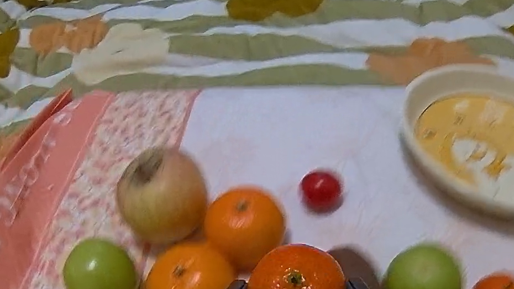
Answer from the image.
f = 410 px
Using a heat-style depth colormap where near is light and far is dark, would the small orange at (298,284) or the red tomato at (322,187) be the lighter patch? Answer the red tomato at (322,187) or the small orange at (298,284). The small orange
Would a student be correct in claiming the camera is closer to the red tomato at (322,187) than to the small orange at (298,284)? No
